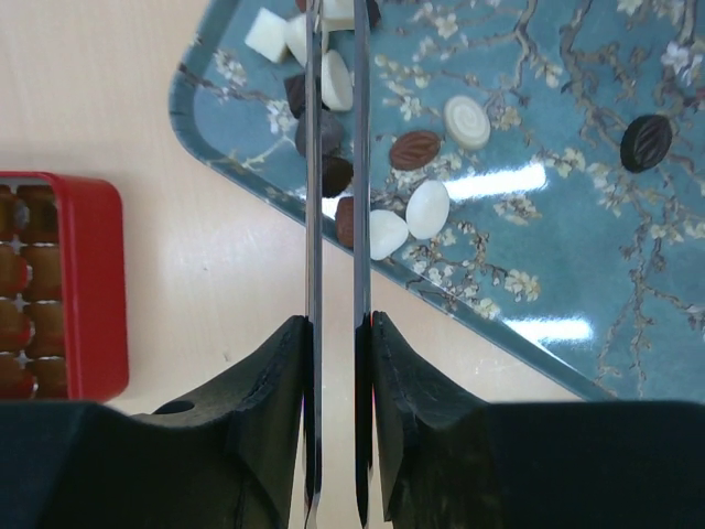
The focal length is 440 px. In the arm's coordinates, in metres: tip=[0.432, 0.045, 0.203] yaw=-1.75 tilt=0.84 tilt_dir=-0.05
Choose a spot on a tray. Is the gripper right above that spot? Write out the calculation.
Tray: pixel (566, 256)
Spot straight below the gripper: (382, 283)
Offset right in the image ≈ 0.127 m
Offset up in the image ≈ 0.019 m
Image right, in the arm's axes = (cos(yaw), sin(yaw)) = (cos(-1.75), sin(-1.75)) = (-0.178, -0.984)
Image up, in the arm's axes = (-sin(yaw), cos(yaw)) = (0.984, -0.178)
Move = offset right · image right + offset up · image up = 0.127 · (-0.178, -0.984) + 0.019 · (0.984, -0.178) = (-0.004, -0.128) m
Target = tip + move = (0.432, 0.045) + (-0.004, -0.128) = (0.428, -0.083) m
Distance to move = √((-0.004)² + (-0.128)²) = 0.128 m
Lined up (within 0.02 m)? 0.128 ≥ 0.02, so no
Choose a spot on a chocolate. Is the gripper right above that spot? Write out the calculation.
Chocolate: pixel (647, 138)
Spot straight below the gripper: (382, 283)
Offset right in the image ≈ 0.167 m
Offset up in the image ≈ 0.092 m
Image right, in the arm's axes = (cos(yaw), sin(yaw)) = (cos(-1.75), sin(-1.75)) = (-0.178, -0.984)
Image up, in the arm's axes = (-sin(yaw), cos(yaw)) = (0.984, -0.178)
Move = offset right · image right + offset up · image up = 0.167 · (-0.178, -0.984) + 0.092 · (0.984, -0.178) = (0.061, -0.181) m
Target = tip + move = (0.432, 0.045) + (0.061, -0.181) = (0.493, -0.136) m
Distance to move = √(0.061² + (-0.181)²) = 0.191 m
Lined up (within 0.02 m)? 0.191 ≥ 0.02, so no
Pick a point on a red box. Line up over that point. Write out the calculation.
Red box: pixel (60, 220)
Spot straight below the gripper: (382, 283)
Offset right in the image ≈ -0.214 m
Offset up in the image ≈ 0.047 m
Image right, in the arm's axes = (cos(yaw), sin(yaw)) = (cos(-1.75), sin(-1.75)) = (-0.178, -0.984)
Image up, in the arm's axes = (-sin(yaw), cos(yaw)) = (0.984, -0.178)
Move = offset right · image right + offset up · image up = -0.214 · (-0.178, -0.984) + 0.047 · (0.984, -0.178) = (0.084, 0.202) m
Target = tip + move = (0.432, 0.045) + (0.084, 0.202) = (0.516, 0.247) m
Distance to move = √(0.084² + 0.202²) = 0.219 m
Lined up before the move (within 0.02 m)? 0.219 ≥ 0.02, so no
